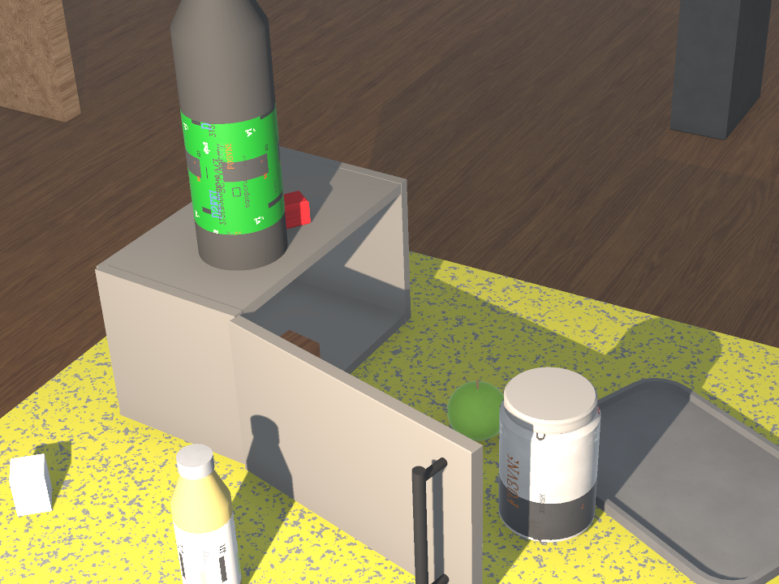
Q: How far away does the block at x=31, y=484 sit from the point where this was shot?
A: About 127 centimetres
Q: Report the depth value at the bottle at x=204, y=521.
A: About 112 centimetres
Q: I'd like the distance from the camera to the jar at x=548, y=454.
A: About 117 centimetres
